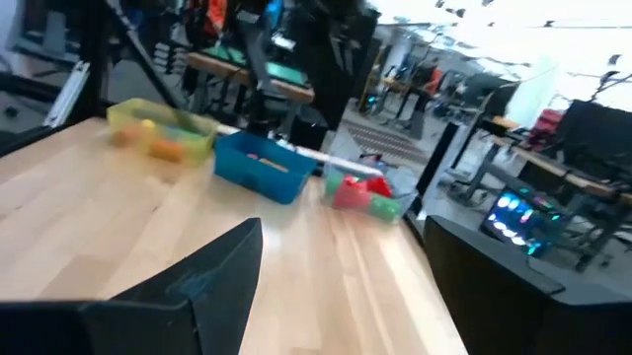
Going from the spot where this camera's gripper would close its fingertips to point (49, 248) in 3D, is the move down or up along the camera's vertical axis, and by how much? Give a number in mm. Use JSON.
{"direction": "down", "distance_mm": 61}

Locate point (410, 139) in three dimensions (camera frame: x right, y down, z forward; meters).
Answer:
(1.586, -0.602, 5.146)

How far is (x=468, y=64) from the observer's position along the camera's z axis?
474.1 cm

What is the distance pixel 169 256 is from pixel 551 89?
16.612 ft

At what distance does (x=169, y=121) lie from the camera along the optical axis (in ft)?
2.32

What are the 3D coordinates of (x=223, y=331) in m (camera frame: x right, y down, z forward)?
(-0.020, 0.035, 0.073)

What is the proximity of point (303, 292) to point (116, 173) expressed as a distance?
36.5 cm

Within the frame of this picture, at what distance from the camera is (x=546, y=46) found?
419.1cm

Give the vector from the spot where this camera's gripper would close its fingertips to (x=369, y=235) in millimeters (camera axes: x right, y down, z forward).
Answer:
(102, 94, 512)

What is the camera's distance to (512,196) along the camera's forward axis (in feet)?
10.11

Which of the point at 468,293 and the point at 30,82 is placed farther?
the point at 30,82

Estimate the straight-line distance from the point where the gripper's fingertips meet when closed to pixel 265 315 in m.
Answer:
0.30

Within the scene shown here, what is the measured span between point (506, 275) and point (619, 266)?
15.599ft

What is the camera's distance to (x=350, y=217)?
0.66m

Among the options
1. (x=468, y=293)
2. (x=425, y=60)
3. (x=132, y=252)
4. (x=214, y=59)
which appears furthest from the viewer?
(x=425, y=60)

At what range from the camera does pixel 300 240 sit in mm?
525

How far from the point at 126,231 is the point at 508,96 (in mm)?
4422

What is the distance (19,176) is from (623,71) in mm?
4928

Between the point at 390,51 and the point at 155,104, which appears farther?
the point at 390,51

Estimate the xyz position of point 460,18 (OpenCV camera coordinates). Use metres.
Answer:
(2.201, -2.344, 4.695)

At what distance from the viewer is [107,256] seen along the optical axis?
366mm

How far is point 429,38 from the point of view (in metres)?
4.93

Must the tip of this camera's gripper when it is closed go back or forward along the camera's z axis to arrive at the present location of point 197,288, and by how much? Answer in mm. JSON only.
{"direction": "back", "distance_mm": 47}

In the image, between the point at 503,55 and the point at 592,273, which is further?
the point at 503,55

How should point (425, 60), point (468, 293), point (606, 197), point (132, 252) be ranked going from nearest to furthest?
point (468, 293)
point (132, 252)
point (606, 197)
point (425, 60)

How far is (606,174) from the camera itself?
2912 mm

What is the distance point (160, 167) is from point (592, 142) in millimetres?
4140
